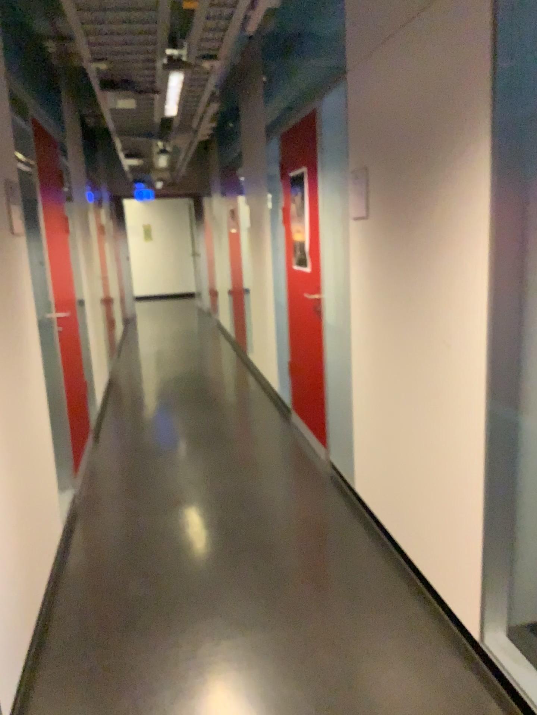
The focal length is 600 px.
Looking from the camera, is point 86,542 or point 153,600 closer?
point 153,600

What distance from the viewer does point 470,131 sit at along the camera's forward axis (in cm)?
178

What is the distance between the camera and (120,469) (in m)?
3.95

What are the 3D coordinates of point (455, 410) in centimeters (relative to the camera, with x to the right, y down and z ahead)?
(63, 20, 202)

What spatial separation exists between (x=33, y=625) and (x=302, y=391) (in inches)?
86.4

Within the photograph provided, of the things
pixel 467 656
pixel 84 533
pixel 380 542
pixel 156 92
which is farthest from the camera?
pixel 156 92

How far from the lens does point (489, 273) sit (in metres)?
1.76

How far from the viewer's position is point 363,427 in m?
2.97

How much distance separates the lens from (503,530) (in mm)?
1954

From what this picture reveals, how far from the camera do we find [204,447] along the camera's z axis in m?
4.19

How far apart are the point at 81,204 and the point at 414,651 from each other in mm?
3630

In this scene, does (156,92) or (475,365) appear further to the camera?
(156,92)

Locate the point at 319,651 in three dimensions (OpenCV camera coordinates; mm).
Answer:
(182, 1064, 2131)

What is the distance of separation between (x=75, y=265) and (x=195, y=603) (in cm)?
255

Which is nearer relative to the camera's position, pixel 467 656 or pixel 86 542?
pixel 467 656

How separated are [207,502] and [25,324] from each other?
146cm

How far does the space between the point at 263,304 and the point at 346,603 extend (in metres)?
2.82

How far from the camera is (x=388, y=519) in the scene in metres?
2.71

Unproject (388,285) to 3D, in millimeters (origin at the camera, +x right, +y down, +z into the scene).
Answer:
(506, -270, 2516)

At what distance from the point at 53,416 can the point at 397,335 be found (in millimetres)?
1826

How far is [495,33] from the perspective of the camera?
5.53 ft

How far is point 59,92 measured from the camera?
171 inches

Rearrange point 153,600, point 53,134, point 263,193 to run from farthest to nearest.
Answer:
point 263,193, point 53,134, point 153,600
